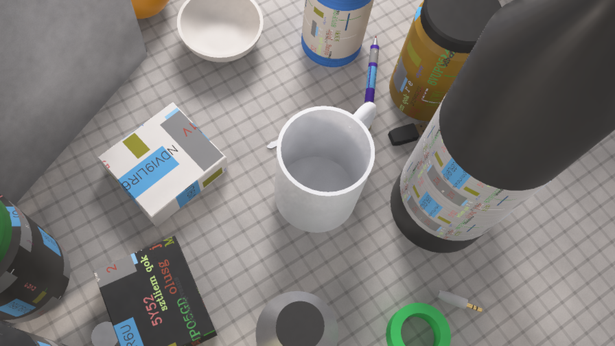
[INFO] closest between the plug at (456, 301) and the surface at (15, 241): surface at (15, 241)
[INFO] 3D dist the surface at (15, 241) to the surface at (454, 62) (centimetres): 33.9
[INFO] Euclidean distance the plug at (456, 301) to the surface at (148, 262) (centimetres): 25.2
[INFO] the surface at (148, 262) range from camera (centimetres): 45.1
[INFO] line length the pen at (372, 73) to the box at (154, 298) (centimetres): 28.8
